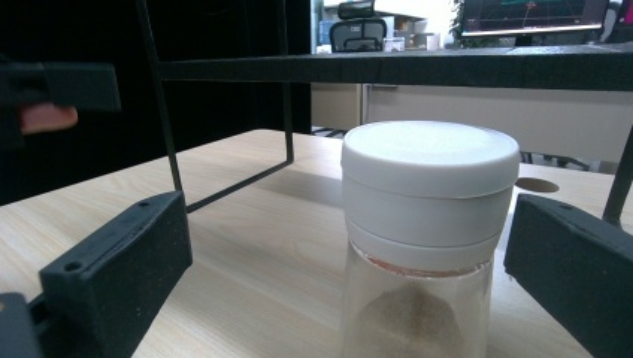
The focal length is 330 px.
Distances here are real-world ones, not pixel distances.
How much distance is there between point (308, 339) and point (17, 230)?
0.353 metres

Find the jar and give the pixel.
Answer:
(426, 224)

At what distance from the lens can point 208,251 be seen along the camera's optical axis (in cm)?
30.3

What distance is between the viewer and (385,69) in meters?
0.207

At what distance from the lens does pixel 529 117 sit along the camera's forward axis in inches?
56.91

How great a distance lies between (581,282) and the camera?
0.074 metres

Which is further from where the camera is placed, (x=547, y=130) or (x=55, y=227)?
(x=547, y=130)

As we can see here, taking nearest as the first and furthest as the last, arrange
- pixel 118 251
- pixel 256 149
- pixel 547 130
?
1. pixel 118 251
2. pixel 256 149
3. pixel 547 130

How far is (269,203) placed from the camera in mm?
393

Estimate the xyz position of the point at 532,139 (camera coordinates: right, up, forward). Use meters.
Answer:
(0.980, 0.179, 1.462)

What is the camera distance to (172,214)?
0.081m

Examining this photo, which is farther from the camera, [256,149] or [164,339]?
[256,149]

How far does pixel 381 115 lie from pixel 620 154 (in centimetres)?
105.2

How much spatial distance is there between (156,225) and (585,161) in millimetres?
1760

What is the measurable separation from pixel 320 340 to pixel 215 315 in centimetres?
7.8

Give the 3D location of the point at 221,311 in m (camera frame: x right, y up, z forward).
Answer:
(-0.068, -0.096, 0.234)

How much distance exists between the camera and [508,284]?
25.1cm

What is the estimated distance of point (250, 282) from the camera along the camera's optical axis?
0.261 metres
